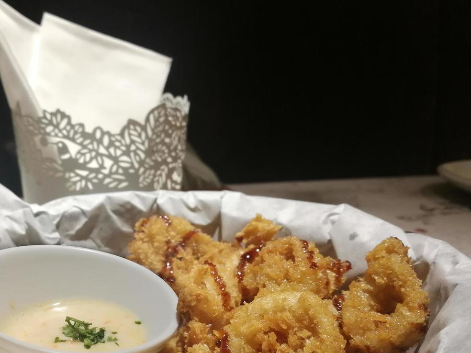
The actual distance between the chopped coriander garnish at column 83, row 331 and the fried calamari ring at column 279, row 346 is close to 7.5 centimeters.
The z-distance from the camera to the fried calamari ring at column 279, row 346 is 23.8 centimeters.
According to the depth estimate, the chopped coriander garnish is 26.6 centimeters from the camera.
